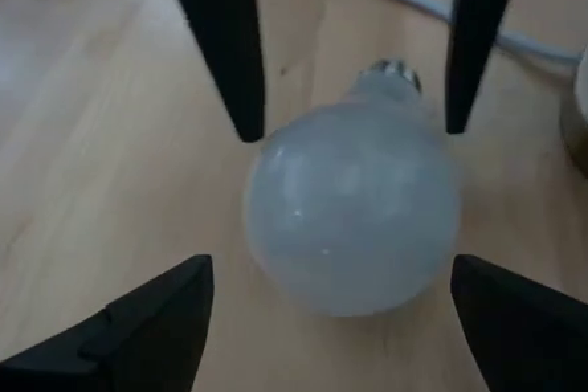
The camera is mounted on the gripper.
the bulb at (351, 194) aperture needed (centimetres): 5.3
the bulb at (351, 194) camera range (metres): 0.095
